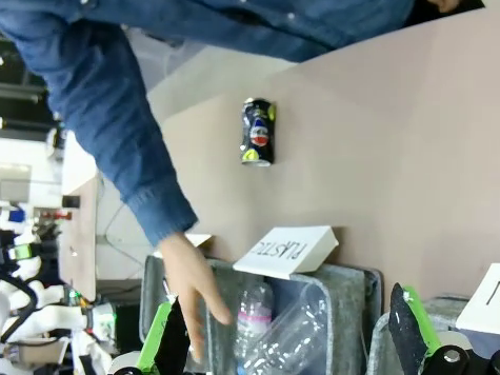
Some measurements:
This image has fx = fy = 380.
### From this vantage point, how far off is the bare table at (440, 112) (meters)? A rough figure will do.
0.42

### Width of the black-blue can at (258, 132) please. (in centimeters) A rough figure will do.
5

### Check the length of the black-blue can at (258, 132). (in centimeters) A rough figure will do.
11

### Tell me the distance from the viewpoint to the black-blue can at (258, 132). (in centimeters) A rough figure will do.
63

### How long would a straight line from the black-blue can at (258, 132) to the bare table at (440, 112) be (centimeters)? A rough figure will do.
31

